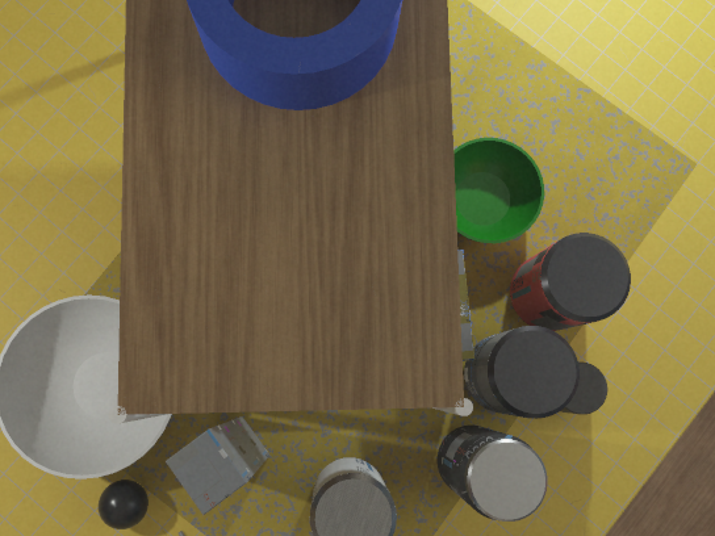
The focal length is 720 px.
distance camera to the can at (352, 511)	53.7 cm
depth at the surface at (501, 239)	66.2 cm
the surface at (531, 59) distance to camera	73.0 cm
the surface at (709, 344) range from camera	69.1 cm
depth margin the surface at (88, 468) over the surface at (534, 484)	8.3 cm
